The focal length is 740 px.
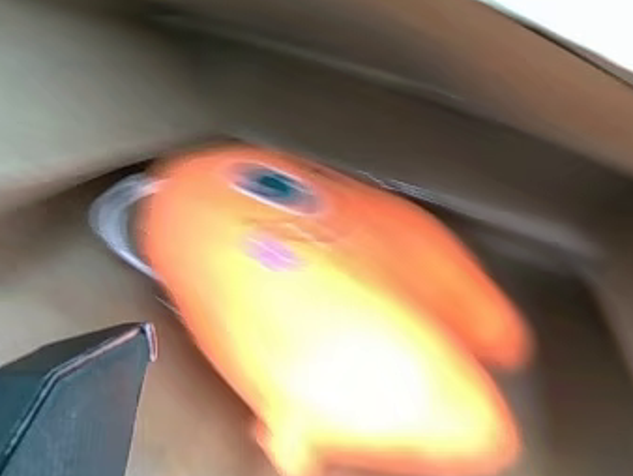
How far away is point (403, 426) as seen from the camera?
0.639 ft

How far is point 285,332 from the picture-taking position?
0.647ft

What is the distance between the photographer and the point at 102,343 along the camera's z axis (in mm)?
93

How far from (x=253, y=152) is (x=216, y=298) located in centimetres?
5.7

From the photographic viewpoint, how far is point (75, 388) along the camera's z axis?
80mm

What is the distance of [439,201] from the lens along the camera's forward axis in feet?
0.90

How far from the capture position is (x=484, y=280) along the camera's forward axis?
247mm

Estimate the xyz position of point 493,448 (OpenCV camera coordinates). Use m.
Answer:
(0.050, 0.060, 0.204)

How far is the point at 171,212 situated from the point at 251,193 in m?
0.02

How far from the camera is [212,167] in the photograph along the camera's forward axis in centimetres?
22.5

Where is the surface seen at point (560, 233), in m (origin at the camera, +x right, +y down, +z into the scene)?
(0.094, -0.002, 0.279)

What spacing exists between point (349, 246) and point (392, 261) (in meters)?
0.01

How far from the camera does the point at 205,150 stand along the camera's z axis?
23.3cm

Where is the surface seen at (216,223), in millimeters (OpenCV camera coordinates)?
(-28, -4, 211)

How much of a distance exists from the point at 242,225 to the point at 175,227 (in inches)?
0.76

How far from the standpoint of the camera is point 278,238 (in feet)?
0.69
